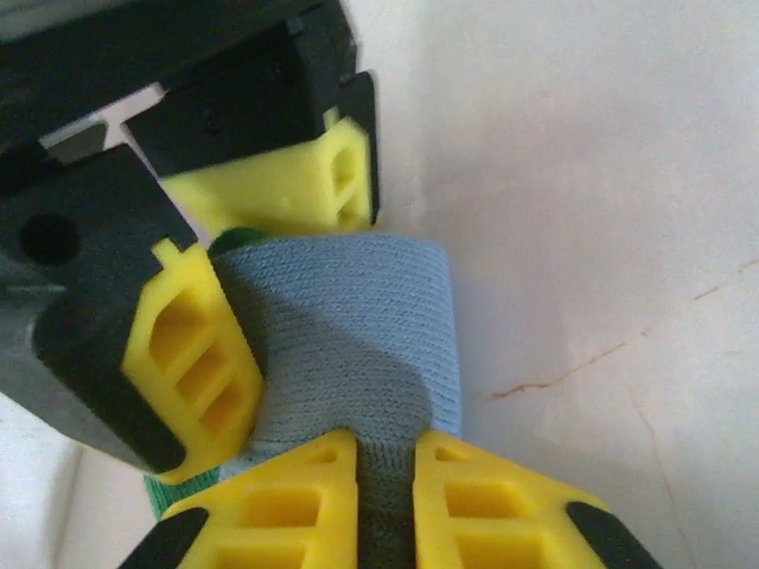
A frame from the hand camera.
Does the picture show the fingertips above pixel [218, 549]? Yes.
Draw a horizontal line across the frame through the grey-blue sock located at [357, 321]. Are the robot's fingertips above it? No.
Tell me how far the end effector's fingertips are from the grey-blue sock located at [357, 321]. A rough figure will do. 1 in.
